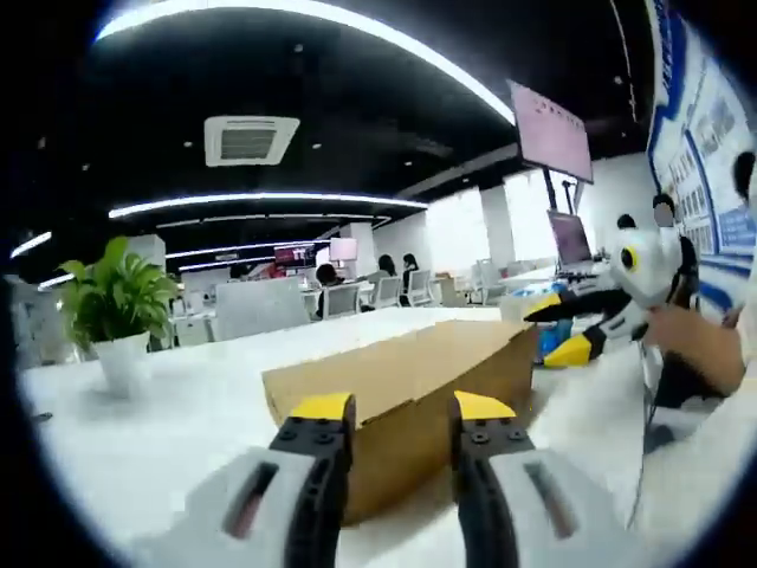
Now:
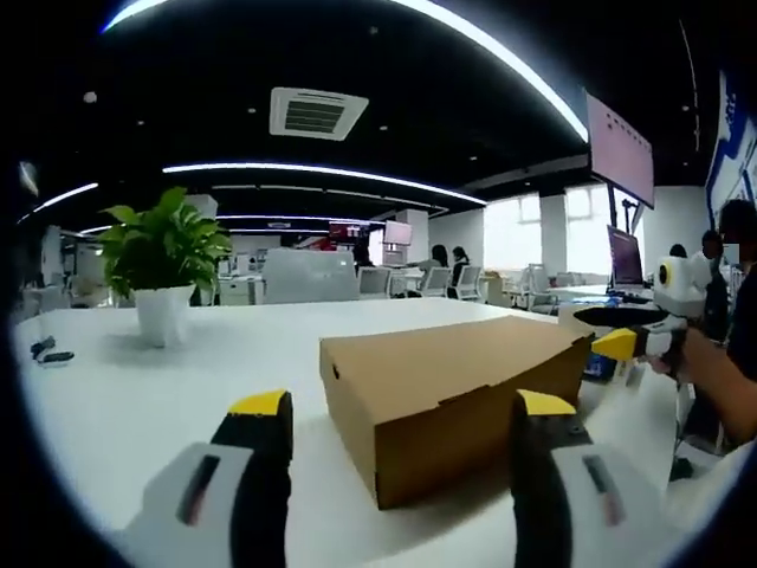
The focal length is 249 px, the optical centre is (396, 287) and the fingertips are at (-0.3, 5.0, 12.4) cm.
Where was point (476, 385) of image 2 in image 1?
[401, 401]
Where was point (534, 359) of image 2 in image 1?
[471, 361]
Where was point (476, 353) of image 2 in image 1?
[415, 362]
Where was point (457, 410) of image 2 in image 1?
[385, 425]
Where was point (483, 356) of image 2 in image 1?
[422, 365]
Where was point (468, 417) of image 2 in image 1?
[400, 430]
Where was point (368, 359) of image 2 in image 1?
[310, 385]
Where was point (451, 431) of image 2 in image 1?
[392, 444]
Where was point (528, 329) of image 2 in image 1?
[468, 330]
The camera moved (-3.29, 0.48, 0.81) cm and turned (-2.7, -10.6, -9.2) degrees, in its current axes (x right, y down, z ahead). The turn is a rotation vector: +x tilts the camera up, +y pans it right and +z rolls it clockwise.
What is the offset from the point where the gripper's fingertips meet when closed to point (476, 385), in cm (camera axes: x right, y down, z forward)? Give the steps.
Match in image 1: (401, 401)
Lens distortion: too large to triangulate
Depth ≈ 14.9 cm
Right of the camera ≈ 5.2 cm
Down from the camera ≈ 6.4 cm
From the fingertips = (right, down, depth) − fingertips = (5.2, 6.4, 14.9) − (-0.3, 5.0, 12.4) = (5.5, 1.4, 2.5) cm
Between the fingers? no
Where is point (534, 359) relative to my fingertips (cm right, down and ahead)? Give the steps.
Match in image 1: (471, 361)
Lens distortion: too large to triangulate
Depth ≈ 18.5 cm
Right of the camera ≈ 11.9 cm
Down from the camera ≈ 6.2 cm
From the fingertips = (right, down, depth) − fingertips = (11.9, 6.2, 18.5) − (-0.3, 5.0, 12.4) = (12.2, 1.2, 6.1) cm
Between the fingers? no
